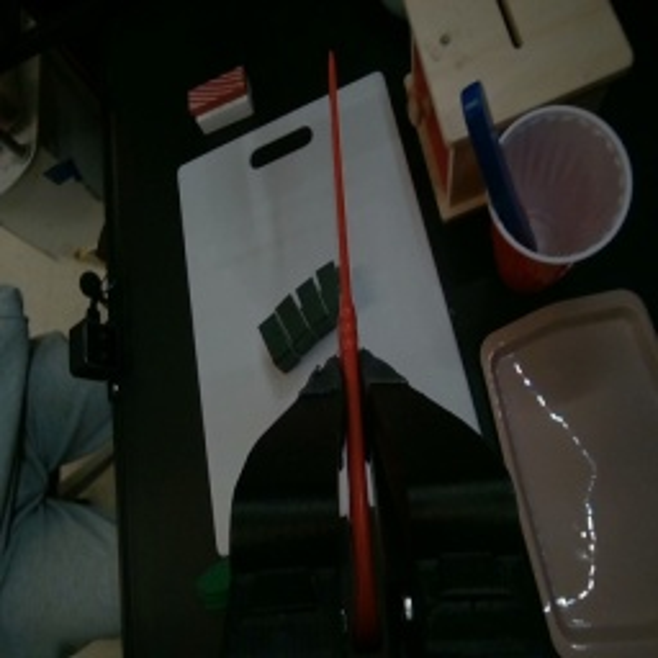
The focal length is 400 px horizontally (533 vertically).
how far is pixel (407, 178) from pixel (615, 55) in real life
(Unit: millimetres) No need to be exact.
Approx. 197 mm
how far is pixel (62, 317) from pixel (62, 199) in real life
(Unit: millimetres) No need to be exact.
Approx. 280 mm
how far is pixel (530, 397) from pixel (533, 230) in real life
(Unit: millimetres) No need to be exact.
Approx. 128 mm
